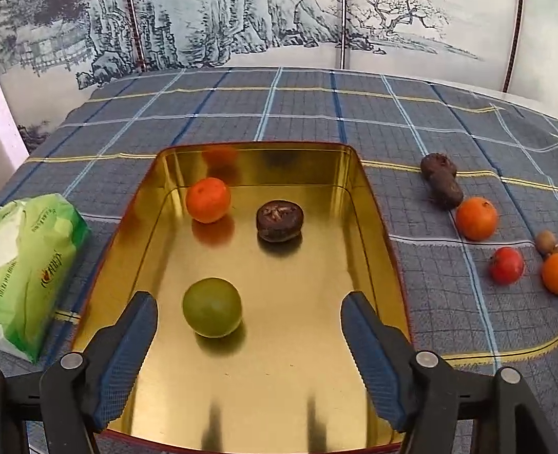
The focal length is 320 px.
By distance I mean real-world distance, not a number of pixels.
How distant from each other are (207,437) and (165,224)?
0.586 feet

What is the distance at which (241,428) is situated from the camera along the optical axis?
0.153 m

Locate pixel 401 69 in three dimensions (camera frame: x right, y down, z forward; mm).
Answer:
(316, -389, 686)

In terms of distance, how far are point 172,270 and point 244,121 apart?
0.250 metres

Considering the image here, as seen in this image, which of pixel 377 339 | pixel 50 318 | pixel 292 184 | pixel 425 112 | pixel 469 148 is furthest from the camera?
pixel 425 112

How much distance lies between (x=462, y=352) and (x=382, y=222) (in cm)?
10.9

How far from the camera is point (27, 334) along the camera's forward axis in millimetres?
156

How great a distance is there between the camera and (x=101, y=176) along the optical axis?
0.325 metres

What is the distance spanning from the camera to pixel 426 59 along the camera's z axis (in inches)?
25.88

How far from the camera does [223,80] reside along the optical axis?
20.96 inches

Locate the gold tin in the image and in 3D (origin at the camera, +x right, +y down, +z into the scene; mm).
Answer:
[376,224], at (66, -1, 210)

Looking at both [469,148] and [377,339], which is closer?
[377,339]

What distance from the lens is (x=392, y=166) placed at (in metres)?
0.332

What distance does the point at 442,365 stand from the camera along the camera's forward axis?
0.072m

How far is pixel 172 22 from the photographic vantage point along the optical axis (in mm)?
589

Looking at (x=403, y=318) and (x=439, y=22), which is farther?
(x=439, y=22)

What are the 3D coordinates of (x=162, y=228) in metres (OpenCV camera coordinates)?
(-0.100, 0.002, 0.260)

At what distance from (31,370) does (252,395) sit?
0.530 ft
